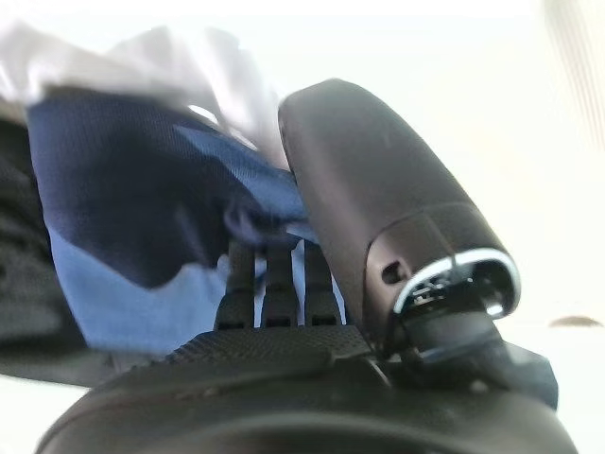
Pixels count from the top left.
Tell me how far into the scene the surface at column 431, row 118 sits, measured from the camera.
209 mm.

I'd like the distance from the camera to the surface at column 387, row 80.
176 mm.

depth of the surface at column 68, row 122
131 mm.

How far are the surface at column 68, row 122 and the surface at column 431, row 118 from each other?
218 mm.

